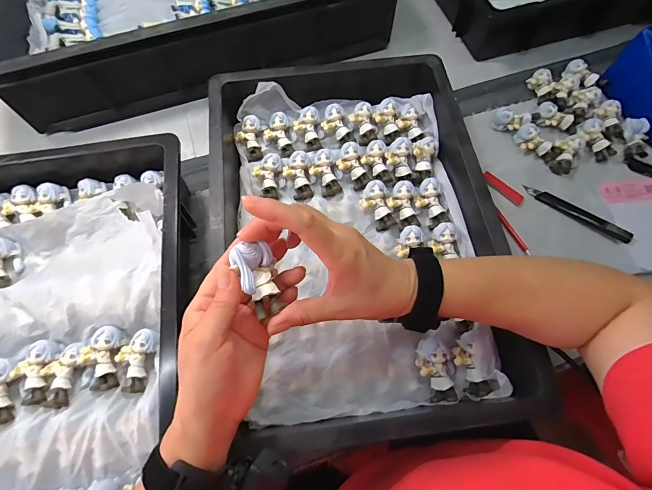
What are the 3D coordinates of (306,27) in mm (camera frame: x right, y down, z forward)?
(-28, -313, 514)

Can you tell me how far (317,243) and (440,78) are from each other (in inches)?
13.71

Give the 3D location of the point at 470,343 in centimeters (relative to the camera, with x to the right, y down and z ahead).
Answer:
(14.9, 10.1, 36.8)

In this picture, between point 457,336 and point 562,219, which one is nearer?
point 457,336

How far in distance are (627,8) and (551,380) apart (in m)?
0.635

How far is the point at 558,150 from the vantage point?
48.6 centimetres

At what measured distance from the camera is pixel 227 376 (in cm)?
25.5

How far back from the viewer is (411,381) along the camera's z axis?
0.379m

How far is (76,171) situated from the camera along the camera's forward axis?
45.5 cm

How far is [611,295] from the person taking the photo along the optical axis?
0.278 metres

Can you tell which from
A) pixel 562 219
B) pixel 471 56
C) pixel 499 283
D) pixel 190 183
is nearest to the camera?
pixel 499 283

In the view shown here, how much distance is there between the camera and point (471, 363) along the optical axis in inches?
14.27

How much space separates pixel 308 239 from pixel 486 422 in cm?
22.5

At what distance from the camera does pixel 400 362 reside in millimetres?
385

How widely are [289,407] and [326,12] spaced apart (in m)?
0.515

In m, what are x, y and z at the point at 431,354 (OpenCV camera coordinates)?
(0.107, 0.112, 0.364)

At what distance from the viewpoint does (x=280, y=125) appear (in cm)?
49.4

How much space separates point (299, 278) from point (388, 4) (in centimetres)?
48.2

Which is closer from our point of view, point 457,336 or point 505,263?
point 505,263

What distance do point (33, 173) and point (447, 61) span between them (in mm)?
644

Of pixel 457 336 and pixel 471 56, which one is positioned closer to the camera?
pixel 457 336

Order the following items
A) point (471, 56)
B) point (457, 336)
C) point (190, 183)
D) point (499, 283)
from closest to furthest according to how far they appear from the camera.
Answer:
1. point (499, 283)
2. point (457, 336)
3. point (190, 183)
4. point (471, 56)

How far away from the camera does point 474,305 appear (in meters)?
0.296
